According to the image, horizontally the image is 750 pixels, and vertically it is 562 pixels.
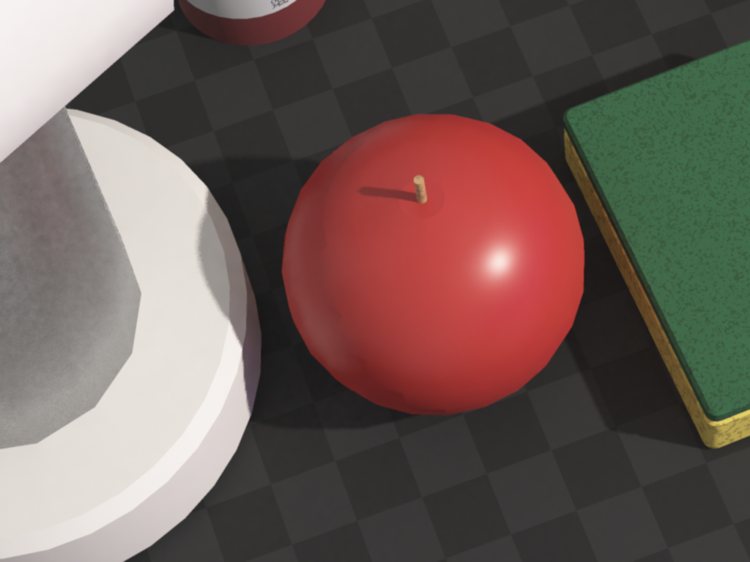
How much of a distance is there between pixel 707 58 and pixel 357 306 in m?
0.135

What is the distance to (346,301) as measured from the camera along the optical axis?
601 mm

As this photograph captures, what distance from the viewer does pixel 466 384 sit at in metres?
0.608

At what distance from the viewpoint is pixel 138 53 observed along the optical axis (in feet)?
2.340

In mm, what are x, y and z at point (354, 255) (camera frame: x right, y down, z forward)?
(-5, -6, 599)

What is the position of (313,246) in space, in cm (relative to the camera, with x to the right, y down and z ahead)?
(-1.6, -0.9, 60.8)

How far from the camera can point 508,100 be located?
693mm

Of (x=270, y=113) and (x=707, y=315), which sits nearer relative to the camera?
(x=707, y=315)

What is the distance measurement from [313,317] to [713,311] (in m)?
0.107

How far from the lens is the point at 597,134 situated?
65.6 cm

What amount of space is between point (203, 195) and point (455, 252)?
90mm

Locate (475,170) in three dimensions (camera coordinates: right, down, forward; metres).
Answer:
(0.025, -0.028, 0.603)

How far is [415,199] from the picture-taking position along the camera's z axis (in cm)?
59.9

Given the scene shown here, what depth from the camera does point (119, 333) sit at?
0.618 metres

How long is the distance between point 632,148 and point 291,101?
0.108 metres

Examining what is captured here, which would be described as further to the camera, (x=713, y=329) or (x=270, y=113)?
(x=270, y=113)

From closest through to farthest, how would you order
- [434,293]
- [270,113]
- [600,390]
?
[434,293]
[600,390]
[270,113]

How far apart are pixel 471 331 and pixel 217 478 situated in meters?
0.092

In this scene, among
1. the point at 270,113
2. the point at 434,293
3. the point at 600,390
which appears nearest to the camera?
the point at 434,293

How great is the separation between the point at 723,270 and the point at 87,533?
0.594ft

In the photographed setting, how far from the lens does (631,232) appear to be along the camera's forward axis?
642 millimetres

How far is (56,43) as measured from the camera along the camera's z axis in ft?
1.581
